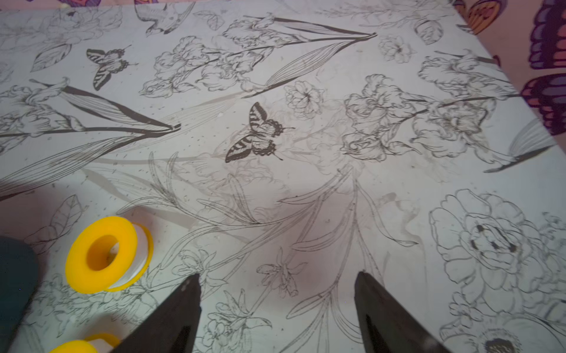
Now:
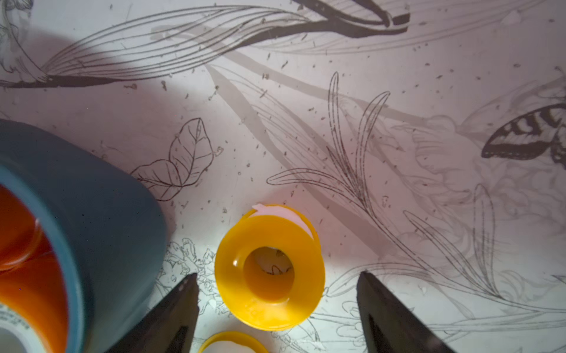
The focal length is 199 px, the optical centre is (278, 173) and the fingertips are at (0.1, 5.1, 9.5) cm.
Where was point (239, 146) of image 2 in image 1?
[99, 201]
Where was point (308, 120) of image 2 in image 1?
[139, 175]
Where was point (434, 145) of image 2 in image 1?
[203, 165]
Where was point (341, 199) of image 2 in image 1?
[162, 206]
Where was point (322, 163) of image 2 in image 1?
[148, 192]
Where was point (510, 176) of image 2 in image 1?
[241, 166]
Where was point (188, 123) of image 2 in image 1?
[67, 200]
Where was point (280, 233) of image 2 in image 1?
[109, 224]
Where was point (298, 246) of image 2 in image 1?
[120, 227]
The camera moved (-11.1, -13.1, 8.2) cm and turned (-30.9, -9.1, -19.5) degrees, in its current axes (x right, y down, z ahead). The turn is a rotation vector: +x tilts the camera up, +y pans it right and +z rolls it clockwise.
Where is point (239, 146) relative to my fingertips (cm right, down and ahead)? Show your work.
Match in image 1: (99, 201)
Lens distortion: small
Without the rotation = (99, 201) rotated by (30.9, 9.1, 19.5) degrees = (147, 33)
Disparity in y = 33 - 146 = -113 px
Pixels from centre = 33 - 173 = -140 px
Depth = (focal length × move down - pixels from centre × move ahead) / disparity = (199 × (-13.1) - (-140) × 8.2) / (-113) = (-2606.9 - (-1148)) / (-113) = -1458.9 / (-113) = 12.9 cm
Right of the camera ≈ -2.5 cm
Down from the camera ≈ -1.6 cm
Offset = (right, down, depth) - fingertips = (-2.5, -1.6, 12.9) - (0.1, 5.1, 9.5) = (-2.6, -6.7, 3.4) cm
If I closed now, would that point be between the fingertips? no
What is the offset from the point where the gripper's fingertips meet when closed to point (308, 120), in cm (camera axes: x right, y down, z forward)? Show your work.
Match in image 1: (139, 175)
Lens distortion: small
Without the rotation = (139, 175) rotated by (30.9, 9.1, 19.5) degrees = (185, 13)
Disparity in x = 185 - 308 = -123 px
Pixels from centre = 185 - 278 = -93 px
Depth = (focal length × move right - pixels from centre × move ahead) / disparity = (199 × (-11.1) - (-93) × 8.2) / (-123) = (-2208.9 - (-762.6)) / (-123) = -1446.3 / (-123) = 11.8 cm
Right of the camera ≈ 1.8 cm
Down from the camera ≈ -2.9 cm
Offset = (right, down, depth) - fingertips = (1.8, -2.9, 11.8) - (0.1, 5.1, 9.5) = (1.7, -8.0, 2.3) cm
If I closed now, would that point be between the fingertips? no
